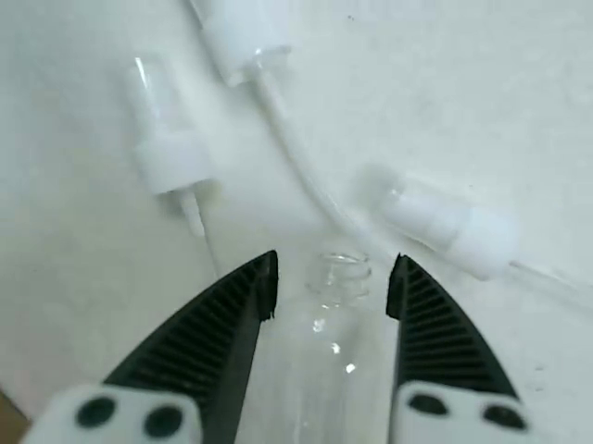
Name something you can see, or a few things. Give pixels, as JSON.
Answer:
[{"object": "clear uncapped bottle", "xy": [335, 334]}]

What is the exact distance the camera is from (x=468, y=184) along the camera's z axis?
14.9cm

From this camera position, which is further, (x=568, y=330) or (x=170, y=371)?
(x=568, y=330)

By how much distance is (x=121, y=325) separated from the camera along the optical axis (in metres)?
0.177

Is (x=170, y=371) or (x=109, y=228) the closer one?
(x=170, y=371)

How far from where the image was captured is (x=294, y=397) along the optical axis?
0.591ft

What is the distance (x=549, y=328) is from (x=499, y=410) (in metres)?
0.106

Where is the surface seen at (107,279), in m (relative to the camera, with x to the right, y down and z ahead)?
(-0.075, 0.026, 0.172)

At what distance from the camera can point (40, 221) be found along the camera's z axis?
0.553 ft

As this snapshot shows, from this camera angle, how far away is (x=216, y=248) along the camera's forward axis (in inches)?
6.44

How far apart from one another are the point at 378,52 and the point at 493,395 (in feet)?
0.354

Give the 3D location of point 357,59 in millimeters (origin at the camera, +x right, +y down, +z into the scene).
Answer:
(22, -53, 142)

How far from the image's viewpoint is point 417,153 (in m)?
0.147

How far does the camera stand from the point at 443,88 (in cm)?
14.2

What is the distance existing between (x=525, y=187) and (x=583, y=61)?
0.143ft

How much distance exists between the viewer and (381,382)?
0.173 m

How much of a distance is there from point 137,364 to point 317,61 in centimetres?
10.8
